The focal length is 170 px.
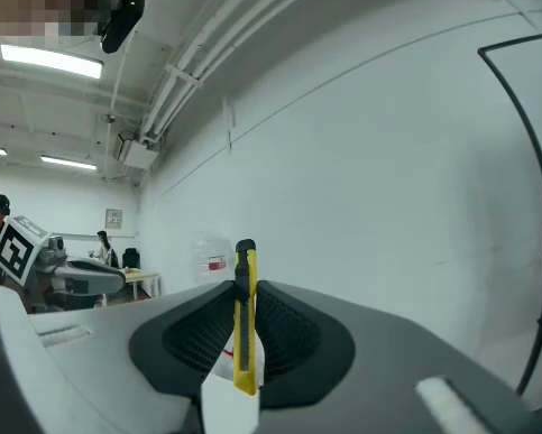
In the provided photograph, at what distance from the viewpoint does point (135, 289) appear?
2842 millimetres

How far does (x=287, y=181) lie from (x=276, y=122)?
0.441m

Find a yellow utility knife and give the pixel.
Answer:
(246, 314)

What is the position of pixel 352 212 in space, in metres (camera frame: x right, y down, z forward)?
(0.391, -0.017, 0.780)

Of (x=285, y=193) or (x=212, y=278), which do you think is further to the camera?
(x=212, y=278)

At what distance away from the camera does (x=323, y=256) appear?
34.08 inches

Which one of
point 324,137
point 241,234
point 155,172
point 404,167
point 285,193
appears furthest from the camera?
point 155,172

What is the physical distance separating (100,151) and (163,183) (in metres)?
1.832

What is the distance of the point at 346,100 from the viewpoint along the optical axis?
77.2cm

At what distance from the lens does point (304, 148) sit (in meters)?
0.945

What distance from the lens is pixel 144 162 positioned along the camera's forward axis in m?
2.597

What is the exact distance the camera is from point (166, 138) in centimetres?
261.9

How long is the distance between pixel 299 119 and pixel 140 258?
4810 millimetres

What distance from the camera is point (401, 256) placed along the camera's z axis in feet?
2.101

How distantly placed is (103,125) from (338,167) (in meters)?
3.526

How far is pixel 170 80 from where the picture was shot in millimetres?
1089

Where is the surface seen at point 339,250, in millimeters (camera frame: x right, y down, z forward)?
(338, 168, 817)

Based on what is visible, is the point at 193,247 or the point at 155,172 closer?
the point at 193,247
